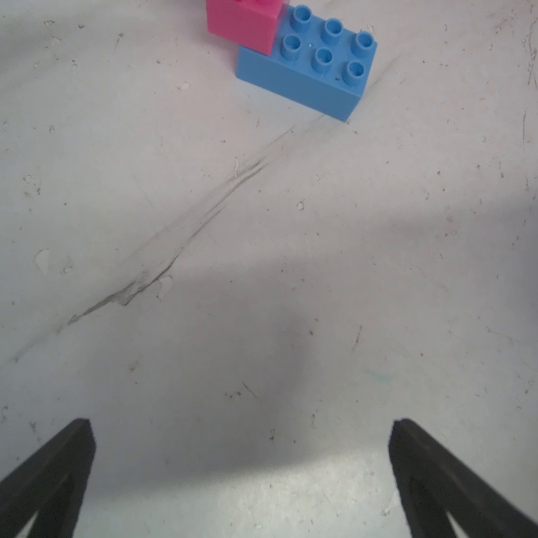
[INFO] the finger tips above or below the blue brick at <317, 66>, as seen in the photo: below
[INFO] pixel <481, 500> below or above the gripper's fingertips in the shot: below
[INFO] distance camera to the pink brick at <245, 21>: 130 mm
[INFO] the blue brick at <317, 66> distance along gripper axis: 104 mm
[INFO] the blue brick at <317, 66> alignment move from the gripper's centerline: right 34 mm and up 102 mm
